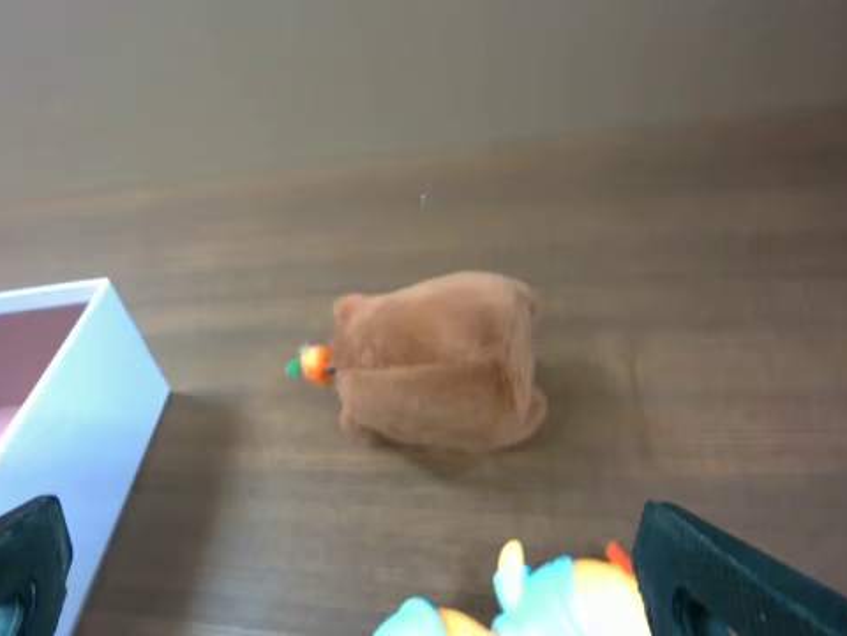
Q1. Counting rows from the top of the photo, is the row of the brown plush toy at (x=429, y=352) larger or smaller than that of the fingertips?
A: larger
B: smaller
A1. B: smaller

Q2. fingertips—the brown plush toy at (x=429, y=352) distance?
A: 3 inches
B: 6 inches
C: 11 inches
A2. B: 6 inches

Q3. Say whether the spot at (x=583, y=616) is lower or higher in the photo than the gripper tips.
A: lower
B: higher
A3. A: lower

